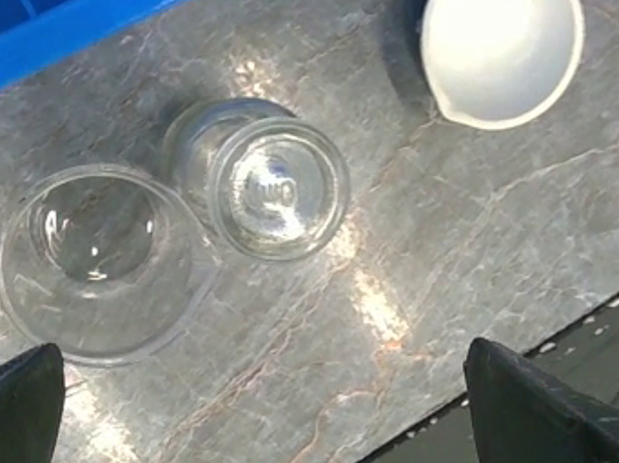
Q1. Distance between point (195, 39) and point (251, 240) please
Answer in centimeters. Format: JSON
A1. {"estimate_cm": 10.5}

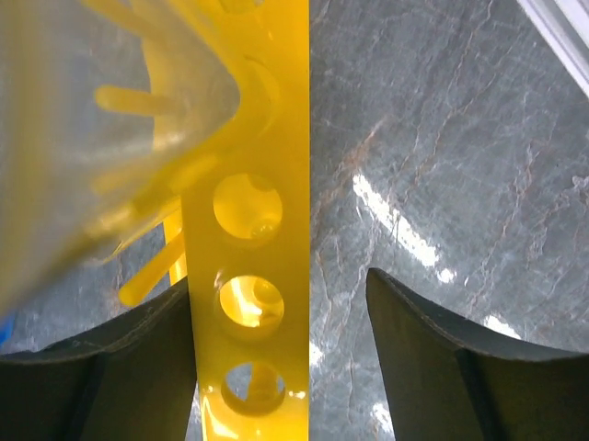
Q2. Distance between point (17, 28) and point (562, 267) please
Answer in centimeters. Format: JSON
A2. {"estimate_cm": 31.9}

